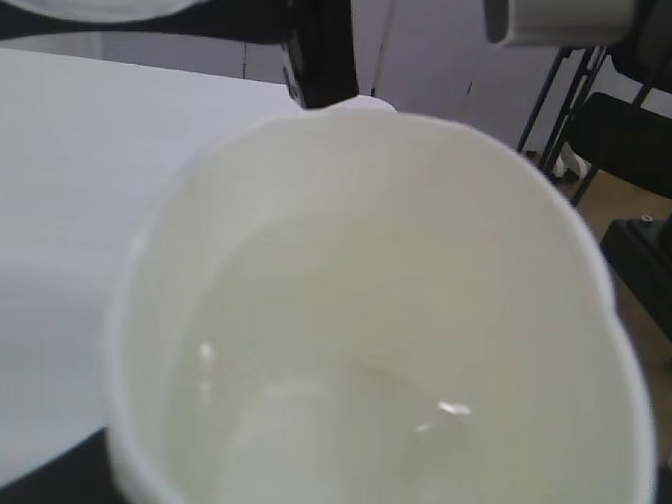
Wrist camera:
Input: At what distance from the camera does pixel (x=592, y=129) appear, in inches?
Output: 56.8 inches
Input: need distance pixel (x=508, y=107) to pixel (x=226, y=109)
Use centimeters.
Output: 168.5 centimeters
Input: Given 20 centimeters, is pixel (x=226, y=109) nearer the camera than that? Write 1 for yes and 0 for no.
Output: 0
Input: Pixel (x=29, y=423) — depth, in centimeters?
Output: 19.2 centimeters
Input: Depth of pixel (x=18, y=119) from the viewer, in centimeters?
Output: 34.8 centimeters
